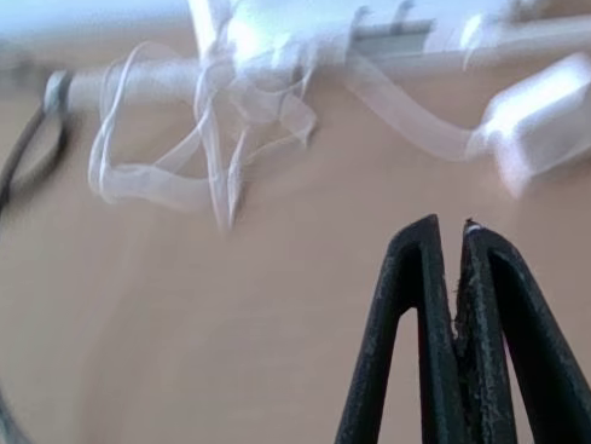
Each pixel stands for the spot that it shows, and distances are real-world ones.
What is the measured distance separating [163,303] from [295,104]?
0.177 metres

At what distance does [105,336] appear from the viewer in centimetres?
38.8

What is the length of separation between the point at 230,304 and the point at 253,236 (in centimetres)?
4.9

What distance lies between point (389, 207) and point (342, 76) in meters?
0.139

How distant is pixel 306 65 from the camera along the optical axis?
54.7 cm

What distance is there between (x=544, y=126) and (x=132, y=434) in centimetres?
26.1

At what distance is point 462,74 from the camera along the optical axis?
1.728 feet

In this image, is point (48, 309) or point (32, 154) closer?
point (48, 309)

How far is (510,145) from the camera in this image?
0.424m

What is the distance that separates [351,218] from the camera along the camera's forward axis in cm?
42.9

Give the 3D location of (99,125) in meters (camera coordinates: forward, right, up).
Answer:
(0.527, -0.124, 0.061)

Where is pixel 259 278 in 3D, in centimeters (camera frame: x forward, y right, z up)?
(40.5, -1.8, -2.9)

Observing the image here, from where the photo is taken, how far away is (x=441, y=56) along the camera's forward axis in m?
0.545

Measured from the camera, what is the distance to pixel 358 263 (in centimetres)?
40.3

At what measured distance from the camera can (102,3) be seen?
652mm

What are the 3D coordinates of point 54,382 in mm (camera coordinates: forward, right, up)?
(369, -109, -74)

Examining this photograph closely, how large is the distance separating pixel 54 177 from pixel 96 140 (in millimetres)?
38

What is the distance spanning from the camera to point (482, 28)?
1.741 feet

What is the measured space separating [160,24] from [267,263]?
0.955ft
